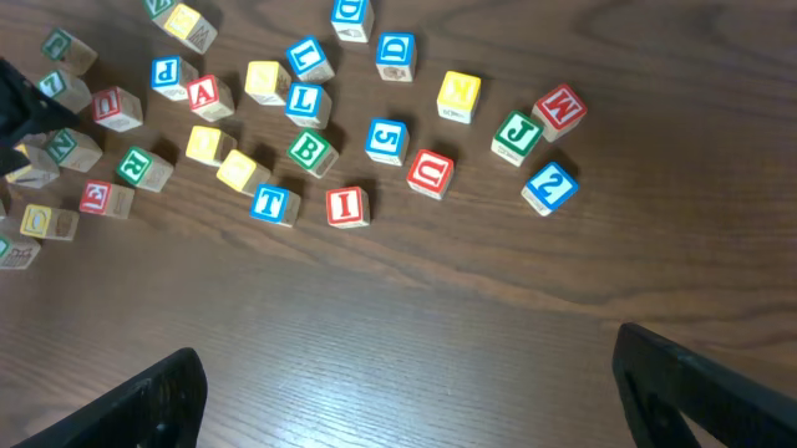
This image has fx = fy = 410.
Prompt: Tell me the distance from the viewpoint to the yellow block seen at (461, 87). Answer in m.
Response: Roughly 0.336 meters.

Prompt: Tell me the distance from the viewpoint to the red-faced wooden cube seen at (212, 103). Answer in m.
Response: Roughly 0.373 meters.

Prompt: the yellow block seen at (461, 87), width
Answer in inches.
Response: Roughly 1.2 inches.

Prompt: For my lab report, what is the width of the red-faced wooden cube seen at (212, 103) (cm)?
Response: Roughly 3.9 centimeters.

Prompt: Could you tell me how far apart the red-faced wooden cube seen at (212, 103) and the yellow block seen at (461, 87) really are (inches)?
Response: Roughly 9.0 inches.

